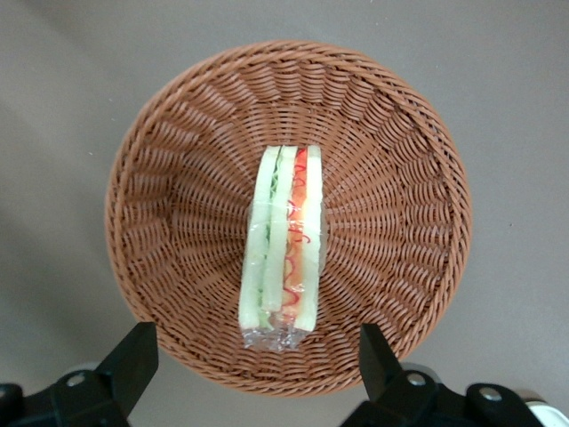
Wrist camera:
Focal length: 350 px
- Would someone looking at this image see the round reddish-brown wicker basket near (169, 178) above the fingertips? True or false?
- True
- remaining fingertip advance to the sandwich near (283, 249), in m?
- 0.072 meters
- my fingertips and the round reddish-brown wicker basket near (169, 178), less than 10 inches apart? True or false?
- True
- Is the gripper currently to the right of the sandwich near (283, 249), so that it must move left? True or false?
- False
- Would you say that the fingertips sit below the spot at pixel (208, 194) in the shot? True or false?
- True
